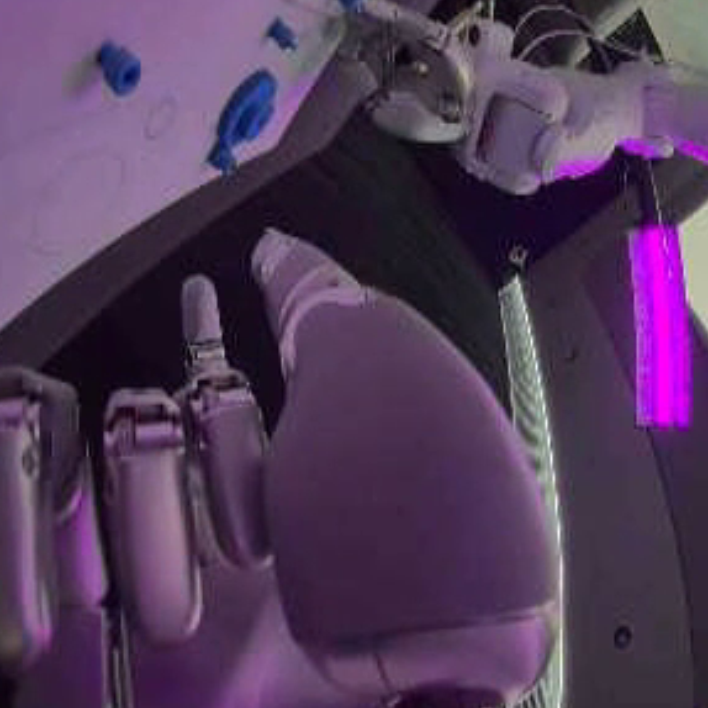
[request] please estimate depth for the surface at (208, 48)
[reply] 14.7 cm
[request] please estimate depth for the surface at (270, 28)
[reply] 18.4 cm
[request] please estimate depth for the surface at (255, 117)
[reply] 23.8 cm
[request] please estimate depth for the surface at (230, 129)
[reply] 22.8 cm
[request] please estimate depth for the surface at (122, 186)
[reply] 16.6 cm
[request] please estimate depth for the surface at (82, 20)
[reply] 6.8 cm
